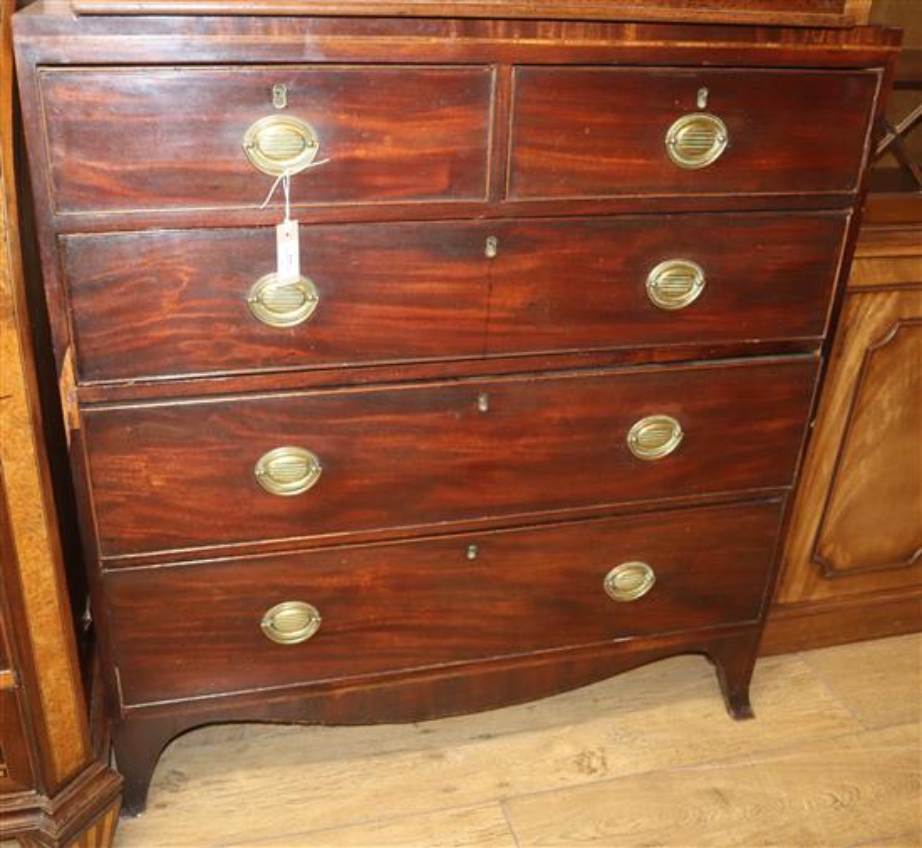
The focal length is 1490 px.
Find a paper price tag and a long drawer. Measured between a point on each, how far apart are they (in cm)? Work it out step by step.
Paper price tag: pixel (287, 252), depth ≈ 174.6 cm
Long drawer: pixel (445, 287), depth ≈ 182.2 cm
Difference across the image ≈ 18.7 cm
Depth difference = 182.2 - 174.6 = 7.6 cm
Total distance = √(difference across the image² + depth difference²) = √(18.7² + 7.6²) = 20.2 cm
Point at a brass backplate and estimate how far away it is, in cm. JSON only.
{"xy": [280, 144], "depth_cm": 169.4}
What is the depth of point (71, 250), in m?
1.695
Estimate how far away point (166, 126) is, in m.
1.666
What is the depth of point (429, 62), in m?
1.699
